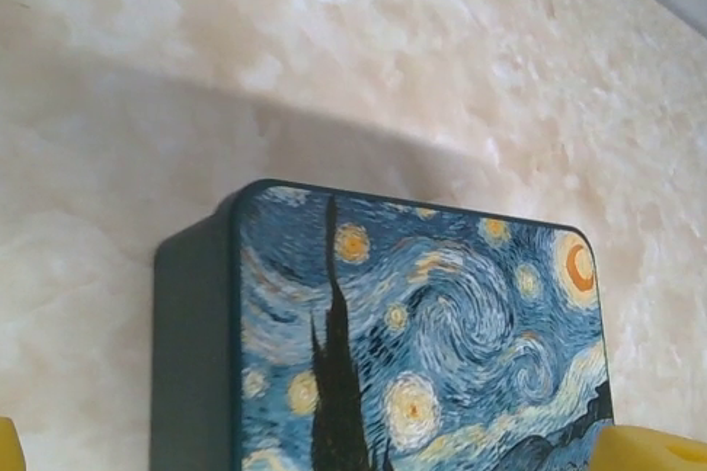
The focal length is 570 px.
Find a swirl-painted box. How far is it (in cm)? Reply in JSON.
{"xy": [384, 403], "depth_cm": 17.2}
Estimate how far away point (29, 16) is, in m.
0.210
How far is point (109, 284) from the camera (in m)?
0.208
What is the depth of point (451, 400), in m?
0.186
